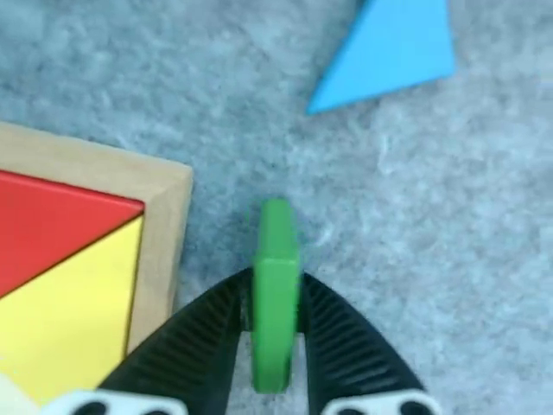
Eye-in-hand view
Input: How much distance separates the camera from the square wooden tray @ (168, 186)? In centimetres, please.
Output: Approx. 9.8 centimetres.
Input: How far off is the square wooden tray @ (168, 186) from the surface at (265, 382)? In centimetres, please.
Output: Approx. 5.5 centimetres.
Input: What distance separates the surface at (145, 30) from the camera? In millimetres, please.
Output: Approx. 93 millimetres.
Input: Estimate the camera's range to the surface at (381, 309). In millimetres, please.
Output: Approx. 118 millimetres.
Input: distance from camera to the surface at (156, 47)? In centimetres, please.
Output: Approx. 9.4 centimetres.
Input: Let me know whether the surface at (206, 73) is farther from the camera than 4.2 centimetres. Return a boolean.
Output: True
